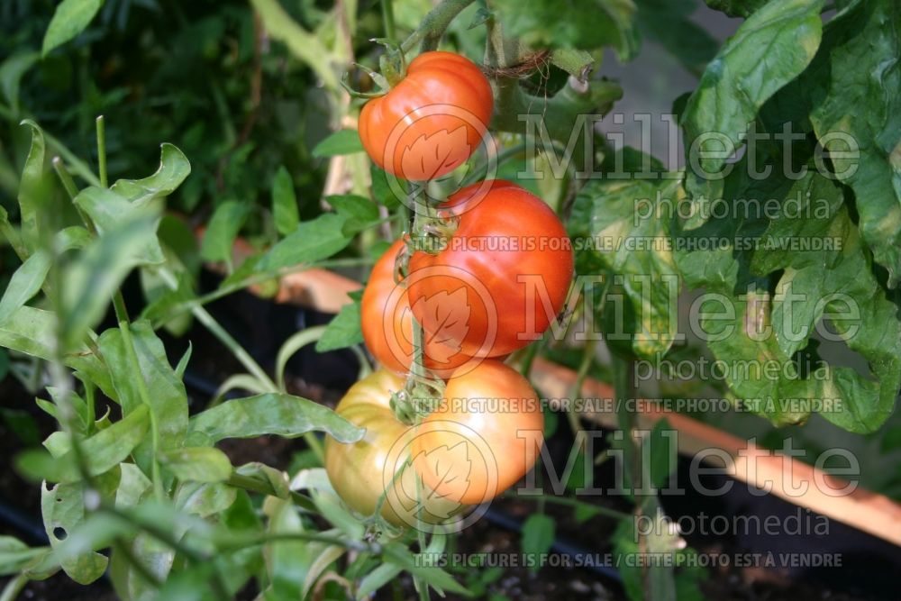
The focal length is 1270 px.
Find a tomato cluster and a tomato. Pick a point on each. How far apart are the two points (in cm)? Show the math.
Tomato cluster: pixel (452, 312), depth ≈ 53.4 cm
Tomato: pixel (494, 272), depth ≈ 53.1 cm
Offset across the image ≈ 2.4 cm
Depth offset = 53.4 - 53.1 = 0.3 cm
Distance = √(offset across the image² + depth offset²) = √(2.4² + 0.3²) = 2.4 cm
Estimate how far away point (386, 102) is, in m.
0.511
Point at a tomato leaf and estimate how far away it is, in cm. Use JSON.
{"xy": [631, 254], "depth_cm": 62.4}
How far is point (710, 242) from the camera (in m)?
0.600
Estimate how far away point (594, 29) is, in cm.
43.9
